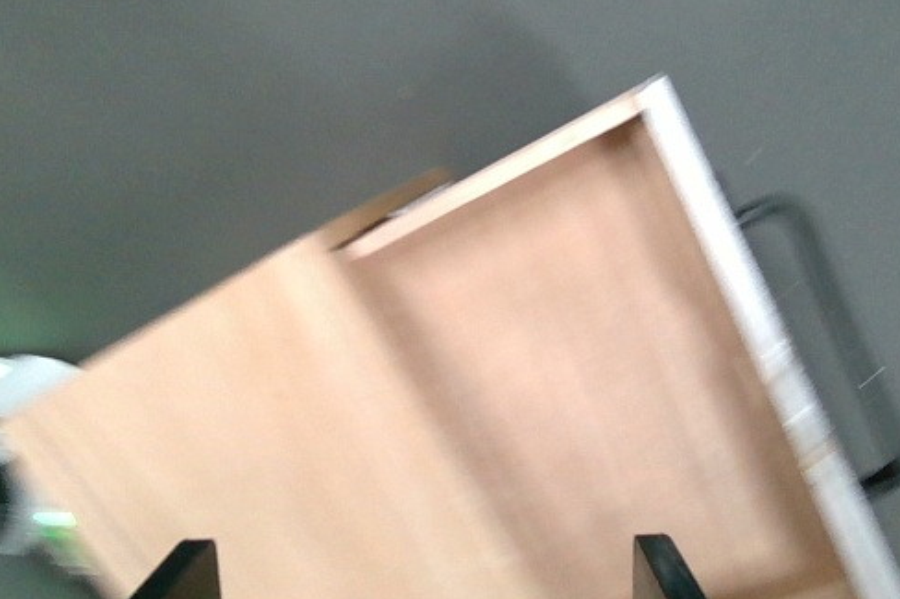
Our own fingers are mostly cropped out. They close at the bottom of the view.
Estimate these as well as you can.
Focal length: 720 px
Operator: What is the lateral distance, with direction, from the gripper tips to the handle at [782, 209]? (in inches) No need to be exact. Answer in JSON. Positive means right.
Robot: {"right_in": 8}
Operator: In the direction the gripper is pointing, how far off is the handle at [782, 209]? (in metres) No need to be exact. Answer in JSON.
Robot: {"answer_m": 0.31}
